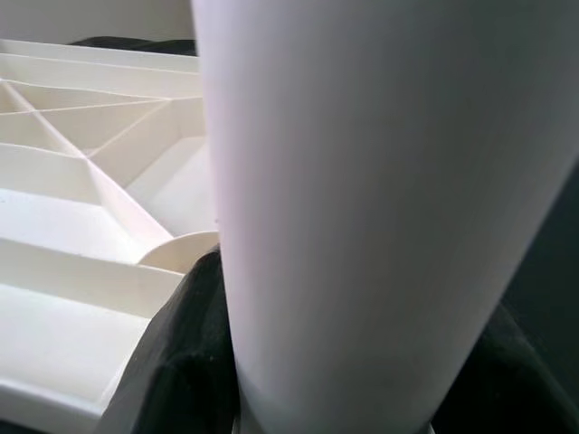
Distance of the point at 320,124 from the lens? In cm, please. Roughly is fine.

I'd say 5 cm.

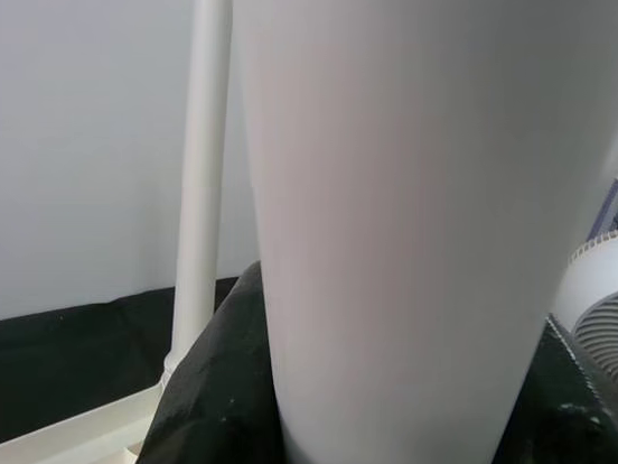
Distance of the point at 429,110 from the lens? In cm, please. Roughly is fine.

I'd say 5 cm.

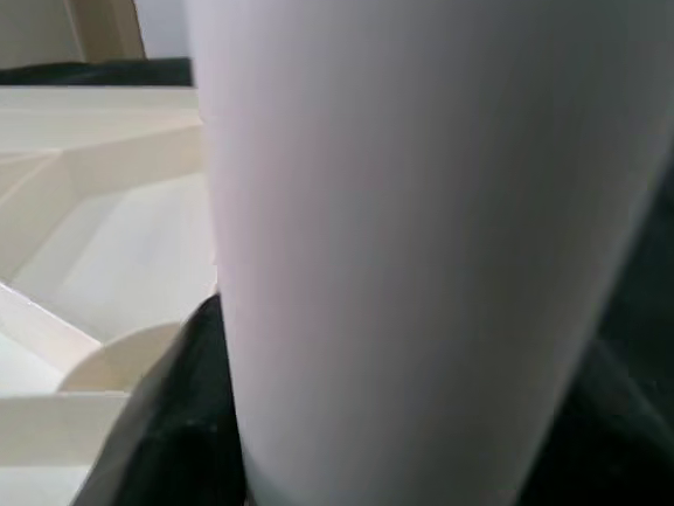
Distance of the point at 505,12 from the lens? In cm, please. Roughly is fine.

I'd say 4 cm.

